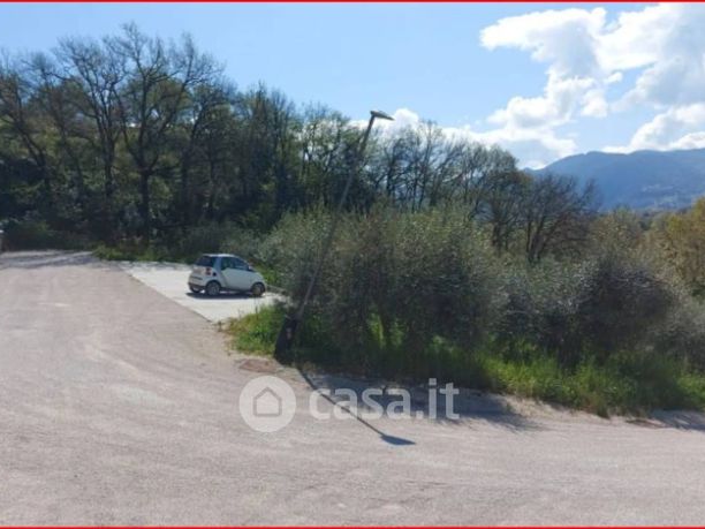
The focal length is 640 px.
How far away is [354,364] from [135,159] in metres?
41.3

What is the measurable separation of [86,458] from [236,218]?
47.9 m

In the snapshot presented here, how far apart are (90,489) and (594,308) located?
44.4 ft

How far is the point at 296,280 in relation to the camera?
14.8 m

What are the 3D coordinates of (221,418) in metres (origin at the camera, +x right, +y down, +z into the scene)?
(-1.76, 2.08, 8.63)

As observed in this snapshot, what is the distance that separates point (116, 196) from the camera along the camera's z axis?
49.5 metres

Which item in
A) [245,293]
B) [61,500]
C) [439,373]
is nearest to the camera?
[61,500]

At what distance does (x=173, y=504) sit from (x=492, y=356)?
10592mm

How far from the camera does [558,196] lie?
199 feet

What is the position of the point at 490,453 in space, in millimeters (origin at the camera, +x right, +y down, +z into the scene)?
(1725, 2368, 8047)

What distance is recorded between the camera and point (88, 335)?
14419 millimetres

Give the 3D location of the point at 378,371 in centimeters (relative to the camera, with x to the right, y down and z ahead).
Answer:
(53, 220, 1314)

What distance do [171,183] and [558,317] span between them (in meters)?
41.7

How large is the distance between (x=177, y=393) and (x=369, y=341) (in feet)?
15.9

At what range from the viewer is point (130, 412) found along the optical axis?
8.60 m

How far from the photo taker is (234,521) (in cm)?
517

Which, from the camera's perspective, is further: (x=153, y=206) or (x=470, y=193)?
(x=470, y=193)

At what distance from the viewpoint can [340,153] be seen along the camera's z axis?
2320 inches

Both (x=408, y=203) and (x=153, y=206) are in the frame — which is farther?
(x=153, y=206)

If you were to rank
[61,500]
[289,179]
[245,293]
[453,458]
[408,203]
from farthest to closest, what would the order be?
1. [289,179]
2. [245,293]
3. [408,203]
4. [453,458]
5. [61,500]

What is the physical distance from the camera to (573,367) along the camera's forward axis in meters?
15.9

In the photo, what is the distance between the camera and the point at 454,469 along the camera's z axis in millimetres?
6997

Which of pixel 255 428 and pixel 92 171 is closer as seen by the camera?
pixel 255 428
